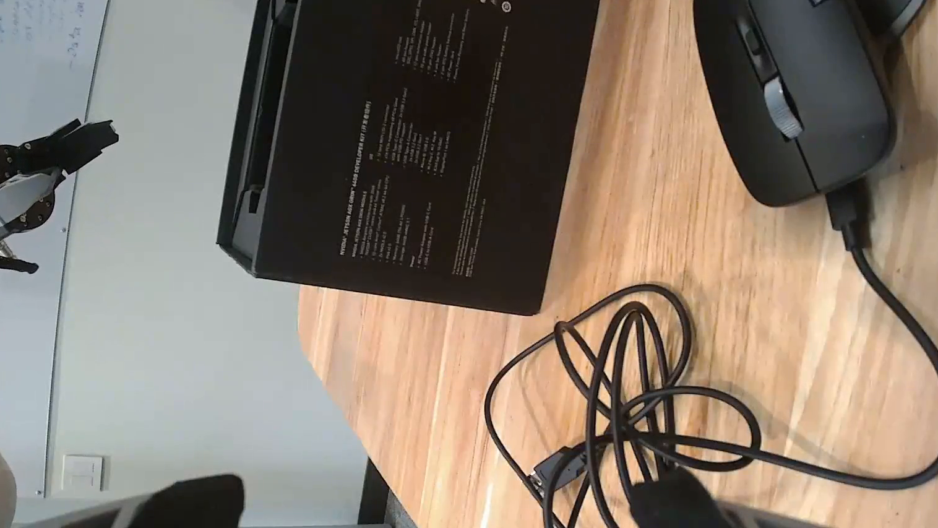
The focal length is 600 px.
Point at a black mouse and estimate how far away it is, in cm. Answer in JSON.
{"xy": [790, 44], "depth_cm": 16.6}
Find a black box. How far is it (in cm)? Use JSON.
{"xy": [421, 40], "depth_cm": 27.4}
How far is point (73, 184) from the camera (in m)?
1.800
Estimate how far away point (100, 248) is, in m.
1.857
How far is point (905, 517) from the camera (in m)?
0.155
